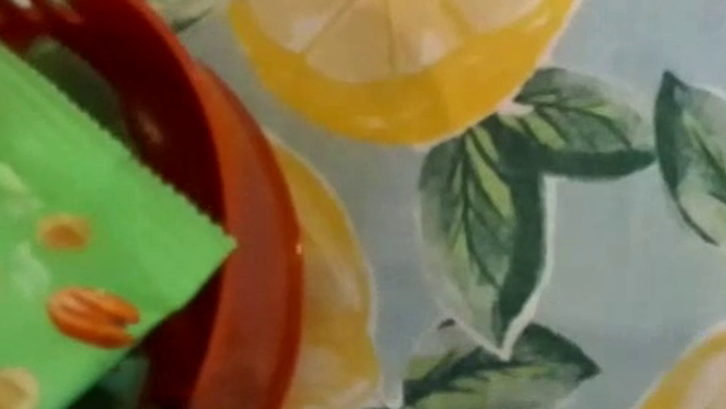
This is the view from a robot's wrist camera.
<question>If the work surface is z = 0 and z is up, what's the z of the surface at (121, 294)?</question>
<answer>7.3 cm.</answer>
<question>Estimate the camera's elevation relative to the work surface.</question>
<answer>22.8 cm.</answer>
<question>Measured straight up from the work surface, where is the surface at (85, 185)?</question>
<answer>6.6 cm.</answer>
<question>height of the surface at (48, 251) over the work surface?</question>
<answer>7.2 cm.</answer>
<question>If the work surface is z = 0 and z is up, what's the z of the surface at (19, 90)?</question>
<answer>6.1 cm.</answer>
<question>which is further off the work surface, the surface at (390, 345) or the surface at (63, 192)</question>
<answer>The surface at (63, 192).</answer>
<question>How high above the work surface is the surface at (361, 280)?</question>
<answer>0.0 cm.</answer>
